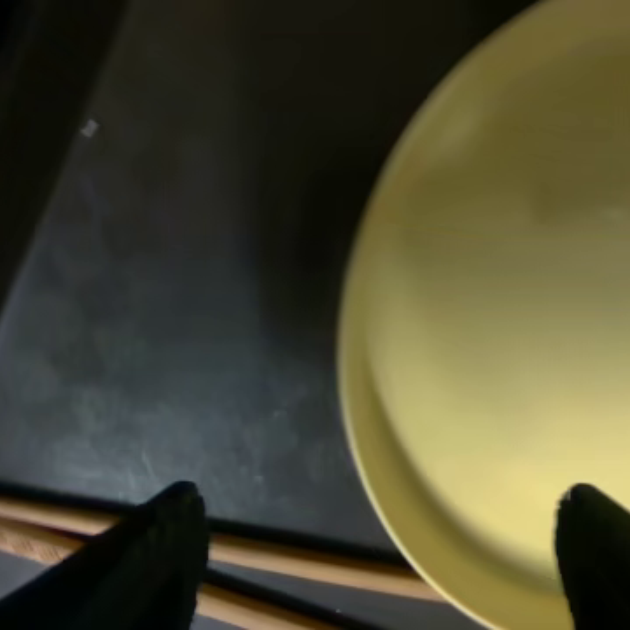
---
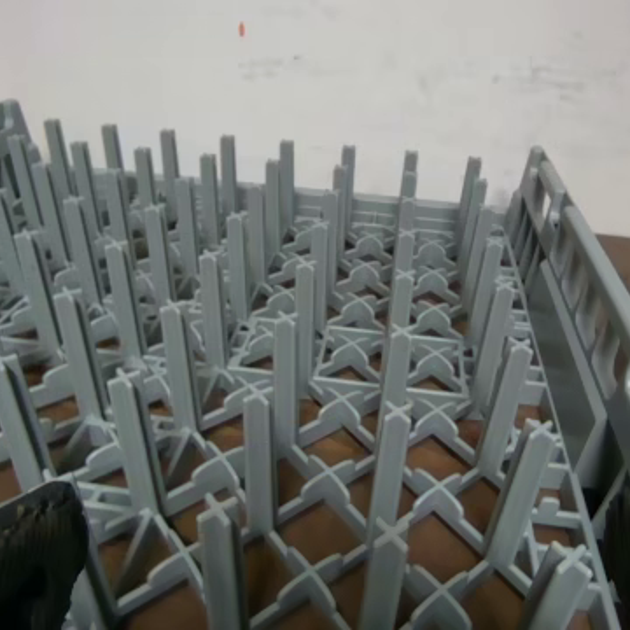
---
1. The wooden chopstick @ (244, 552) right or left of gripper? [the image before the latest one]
left
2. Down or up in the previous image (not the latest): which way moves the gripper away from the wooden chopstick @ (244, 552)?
up
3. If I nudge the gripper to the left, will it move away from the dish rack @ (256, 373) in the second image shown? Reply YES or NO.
NO
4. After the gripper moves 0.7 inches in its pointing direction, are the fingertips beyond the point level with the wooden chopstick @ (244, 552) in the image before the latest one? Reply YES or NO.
NO
